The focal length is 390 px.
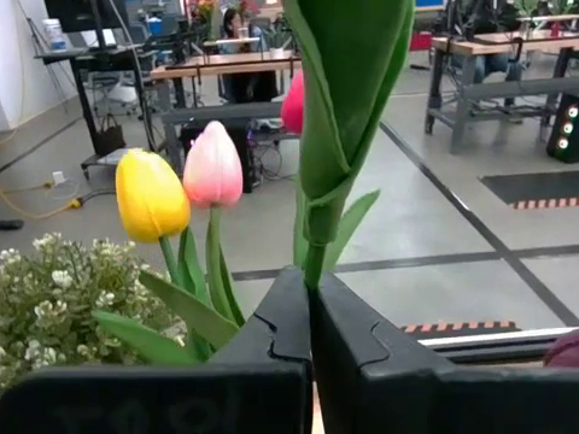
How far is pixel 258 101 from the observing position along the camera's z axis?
9.334 ft

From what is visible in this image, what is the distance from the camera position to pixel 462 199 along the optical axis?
8.428ft

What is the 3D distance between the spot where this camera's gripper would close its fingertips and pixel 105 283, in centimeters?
22.8

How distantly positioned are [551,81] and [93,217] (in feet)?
11.297

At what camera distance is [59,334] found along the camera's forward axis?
0.813ft

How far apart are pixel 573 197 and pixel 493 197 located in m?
0.485

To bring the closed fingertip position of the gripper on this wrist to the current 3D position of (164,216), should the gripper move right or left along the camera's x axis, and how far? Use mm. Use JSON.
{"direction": "left", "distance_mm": 63}

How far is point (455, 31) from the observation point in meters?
3.214

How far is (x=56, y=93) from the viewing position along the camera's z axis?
5318mm

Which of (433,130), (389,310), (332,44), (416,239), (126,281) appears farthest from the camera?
(433,130)

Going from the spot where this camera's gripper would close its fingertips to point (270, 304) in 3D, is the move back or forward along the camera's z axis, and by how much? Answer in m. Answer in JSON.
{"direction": "back", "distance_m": 0.029}

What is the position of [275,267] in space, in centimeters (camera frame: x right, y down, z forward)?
(-7.6, 26.7, 208.2)

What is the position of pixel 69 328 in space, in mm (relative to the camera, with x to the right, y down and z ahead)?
(-148, 75, 255)

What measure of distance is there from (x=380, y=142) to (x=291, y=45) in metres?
1.247

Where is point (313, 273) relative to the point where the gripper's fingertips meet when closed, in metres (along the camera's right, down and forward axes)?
(-0.001, -0.007, -0.017)

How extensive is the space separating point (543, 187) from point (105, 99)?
3.830 metres

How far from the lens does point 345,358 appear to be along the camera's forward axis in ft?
0.220

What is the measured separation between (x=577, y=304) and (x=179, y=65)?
2657mm

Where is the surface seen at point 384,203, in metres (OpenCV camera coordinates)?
(0.618, -0.090, 2.591)

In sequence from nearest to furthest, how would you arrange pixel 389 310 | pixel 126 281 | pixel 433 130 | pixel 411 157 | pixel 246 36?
pixel 126 281 → pixel 389 310 → pixel 246 36 → pixel 411 157 → pixel 433 130

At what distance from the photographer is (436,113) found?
3.426 meters

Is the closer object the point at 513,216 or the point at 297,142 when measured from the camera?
the point at 513,216

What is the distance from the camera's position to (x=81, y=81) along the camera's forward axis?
3072 mm

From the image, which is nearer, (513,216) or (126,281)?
(126,281)

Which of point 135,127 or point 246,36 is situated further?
point 135,127

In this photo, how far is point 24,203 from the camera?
2846 mm

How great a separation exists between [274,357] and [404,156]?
3.357m
